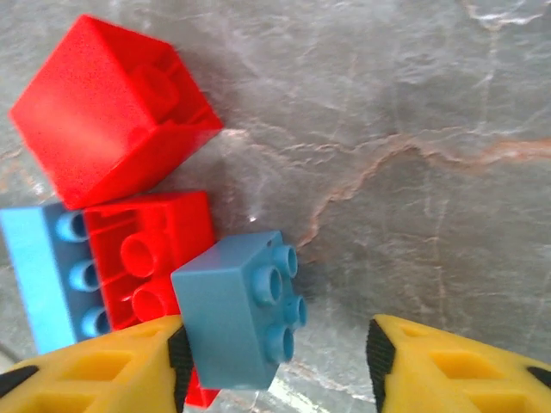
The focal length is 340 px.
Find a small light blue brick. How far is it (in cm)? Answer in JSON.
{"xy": [229, 323], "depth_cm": 7.9}
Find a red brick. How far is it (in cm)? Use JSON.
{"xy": [151, 249], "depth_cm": 9.5}
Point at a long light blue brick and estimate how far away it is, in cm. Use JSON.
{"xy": [39, 267], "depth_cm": 9.9}
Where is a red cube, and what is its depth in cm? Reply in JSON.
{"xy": [112, 112], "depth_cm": 7.8}
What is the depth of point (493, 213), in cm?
8.4
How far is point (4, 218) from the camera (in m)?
0.10
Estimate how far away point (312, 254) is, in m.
0.10
